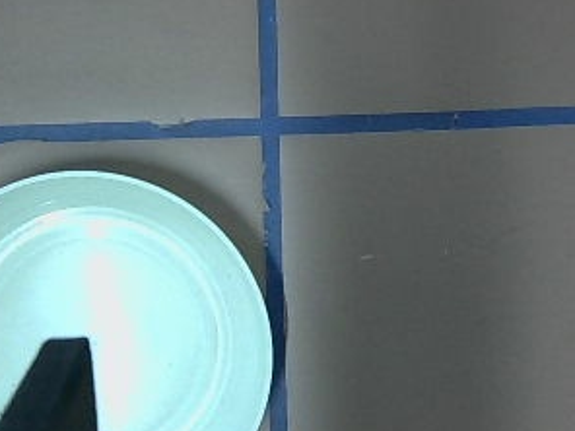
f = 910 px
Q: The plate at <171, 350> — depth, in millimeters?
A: About 500 mm.
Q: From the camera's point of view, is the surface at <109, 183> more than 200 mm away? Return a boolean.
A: True
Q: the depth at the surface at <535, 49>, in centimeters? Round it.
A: Approximately 47 cm.
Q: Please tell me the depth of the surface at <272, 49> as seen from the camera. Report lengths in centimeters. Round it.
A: 47 cm.
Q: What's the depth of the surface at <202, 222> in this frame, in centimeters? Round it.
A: Looks like 47 cm.
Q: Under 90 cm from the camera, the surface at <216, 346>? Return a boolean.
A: True
